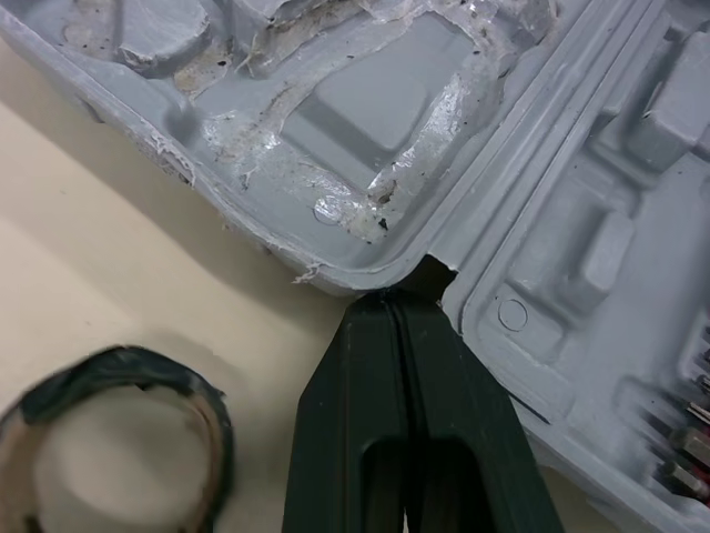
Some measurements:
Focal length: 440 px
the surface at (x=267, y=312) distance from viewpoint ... 10.1 cm.
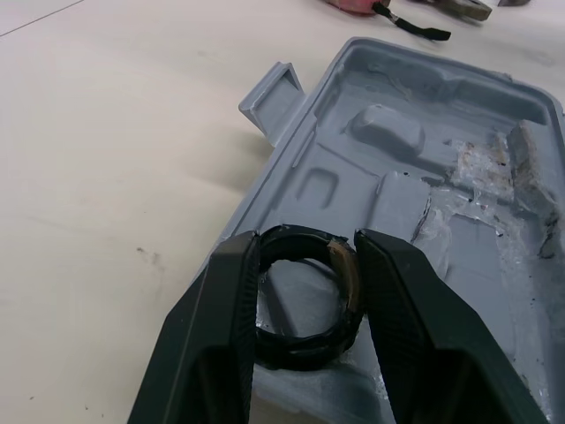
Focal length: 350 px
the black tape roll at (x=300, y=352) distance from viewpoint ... 8.7 cm.
